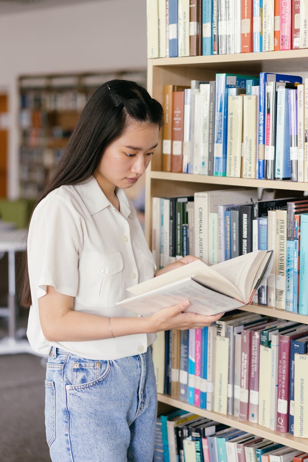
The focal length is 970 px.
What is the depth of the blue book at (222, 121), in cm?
274.9
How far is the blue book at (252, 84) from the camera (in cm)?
269.8
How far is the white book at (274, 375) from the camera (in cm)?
269.3
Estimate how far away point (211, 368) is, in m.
2.856
